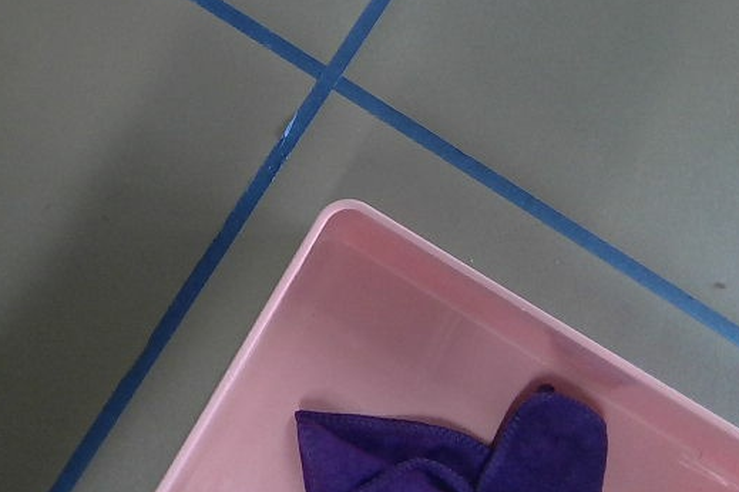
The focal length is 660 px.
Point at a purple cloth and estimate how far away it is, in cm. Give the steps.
Location: (375, 471)
Edges: (301, 457), (605, 457)
Apparent size = 605 − 301 = 304 px
Physical size ≈ 17.1 cm
Distance = focal length × physical size / apparent size = 660 × 17.1 / 304 = 37.1 cm
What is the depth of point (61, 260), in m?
0.37
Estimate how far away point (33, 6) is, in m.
0.39
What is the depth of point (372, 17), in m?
0.40
